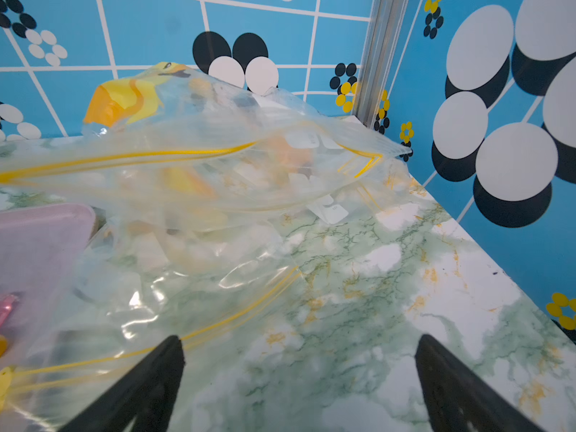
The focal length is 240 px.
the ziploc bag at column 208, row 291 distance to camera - 0.193 m.
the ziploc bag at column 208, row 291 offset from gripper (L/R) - 0.069 m left.
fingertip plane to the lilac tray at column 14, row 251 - 0.103 m.
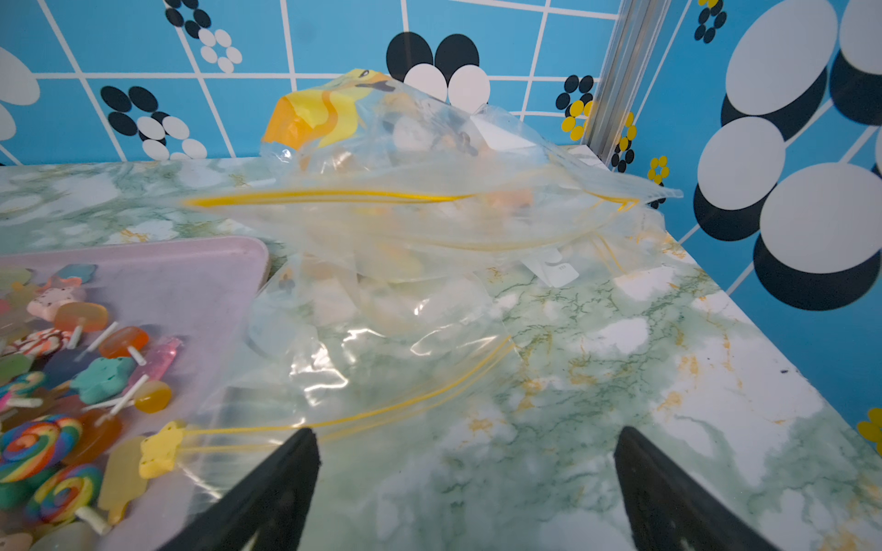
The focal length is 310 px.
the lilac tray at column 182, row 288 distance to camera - 0.223 m.
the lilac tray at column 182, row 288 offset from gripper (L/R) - 0.202 m left.
